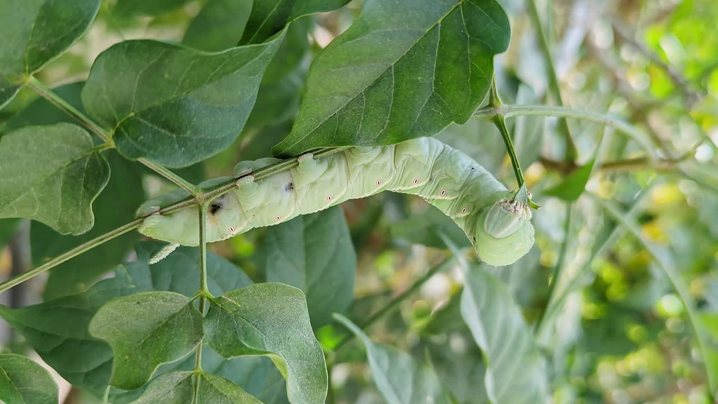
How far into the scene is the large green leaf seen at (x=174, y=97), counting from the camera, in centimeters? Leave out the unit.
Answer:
15.2
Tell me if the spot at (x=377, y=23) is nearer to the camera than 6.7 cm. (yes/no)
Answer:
No.
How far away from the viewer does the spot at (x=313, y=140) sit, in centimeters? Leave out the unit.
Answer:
15.9
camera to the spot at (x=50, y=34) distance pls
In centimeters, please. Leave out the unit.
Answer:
14.8
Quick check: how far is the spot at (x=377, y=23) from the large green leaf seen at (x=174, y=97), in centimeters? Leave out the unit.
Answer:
4.6
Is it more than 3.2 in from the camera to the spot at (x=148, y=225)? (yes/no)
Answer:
Yes.
